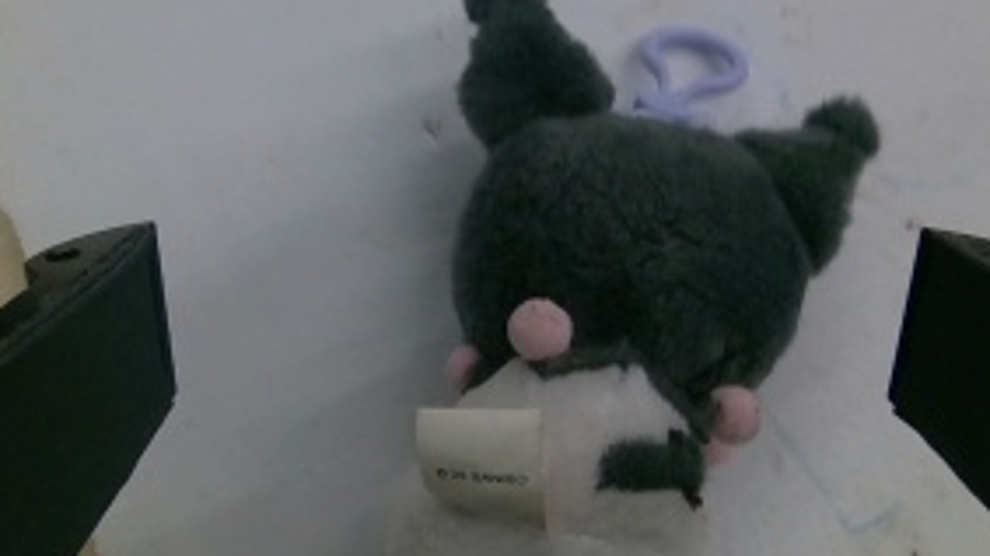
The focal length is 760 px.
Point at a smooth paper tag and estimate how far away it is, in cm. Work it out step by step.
Pixel: (477, 442)
Edges: (421, 466), (543, 466)
Apparent size = 543 − 421 = 122 px
True size ≈ 1.7 cm
Distance = focal length × true size / apparent size = 760 × 1.7 / 122 = 10.6 cm
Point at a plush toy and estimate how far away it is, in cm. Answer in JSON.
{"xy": [648, 239], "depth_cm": 12.7}
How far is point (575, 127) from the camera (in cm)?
14.1
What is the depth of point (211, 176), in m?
0.183
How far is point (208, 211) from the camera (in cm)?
18.0
